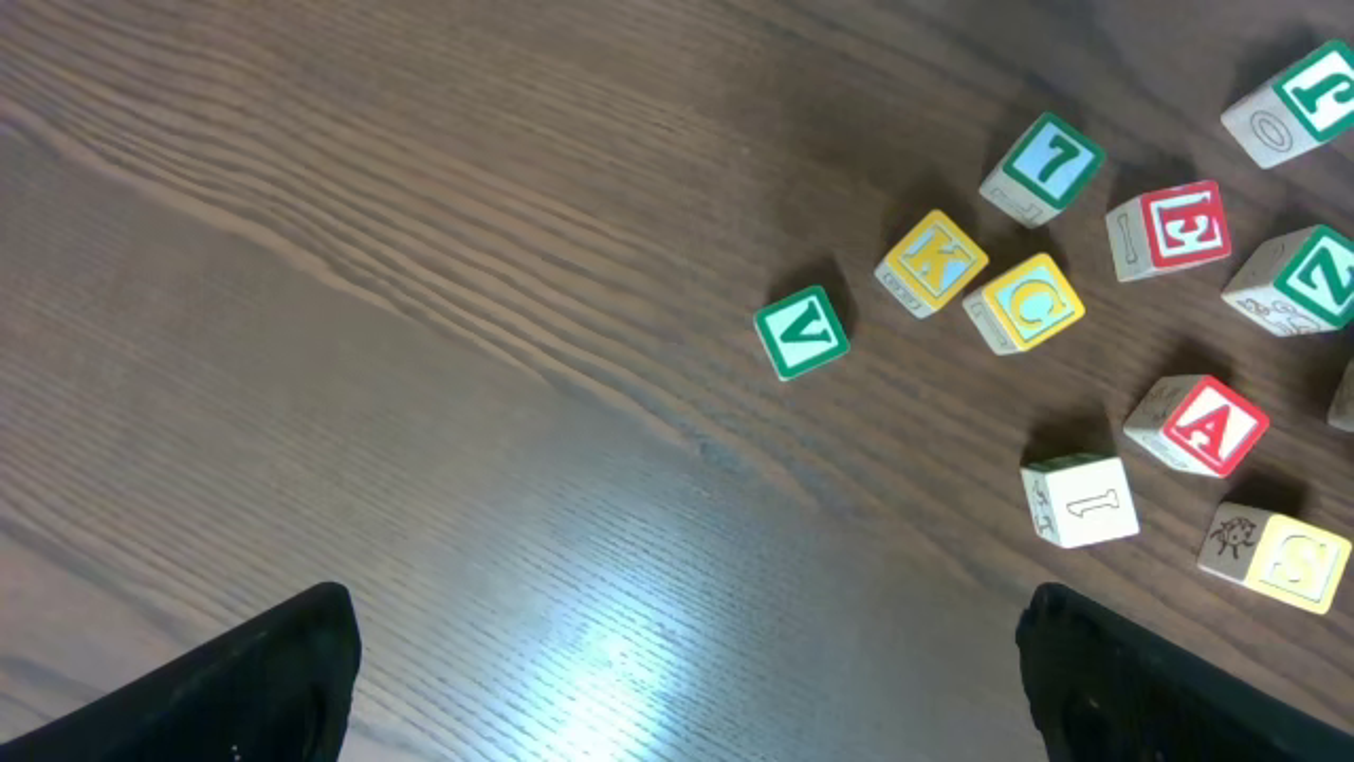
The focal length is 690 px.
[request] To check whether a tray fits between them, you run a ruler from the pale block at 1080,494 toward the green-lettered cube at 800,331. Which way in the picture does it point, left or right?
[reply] left
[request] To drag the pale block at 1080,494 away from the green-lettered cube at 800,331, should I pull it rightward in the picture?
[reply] yes
